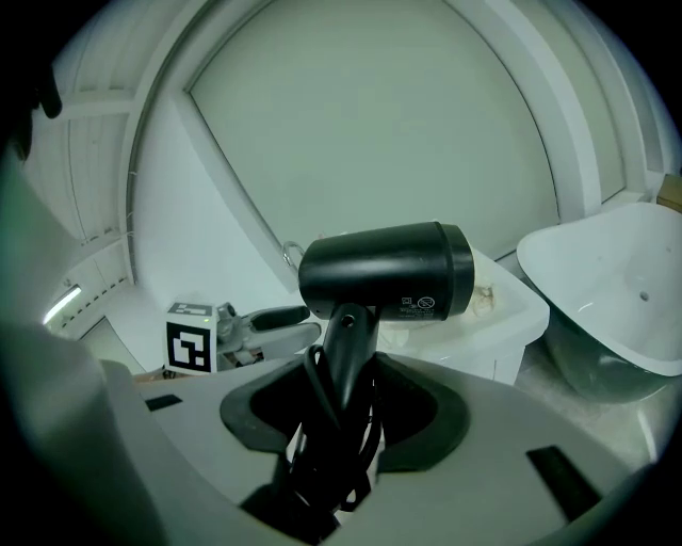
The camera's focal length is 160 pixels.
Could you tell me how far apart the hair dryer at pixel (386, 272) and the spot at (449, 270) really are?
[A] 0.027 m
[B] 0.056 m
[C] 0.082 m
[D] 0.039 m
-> D
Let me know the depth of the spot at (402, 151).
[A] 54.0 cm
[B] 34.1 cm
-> A
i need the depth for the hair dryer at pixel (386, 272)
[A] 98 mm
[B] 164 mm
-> A
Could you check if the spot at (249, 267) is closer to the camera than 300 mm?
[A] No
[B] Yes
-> A
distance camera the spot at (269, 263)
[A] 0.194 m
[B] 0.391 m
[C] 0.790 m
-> C
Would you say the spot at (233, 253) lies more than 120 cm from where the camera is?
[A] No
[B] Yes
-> A
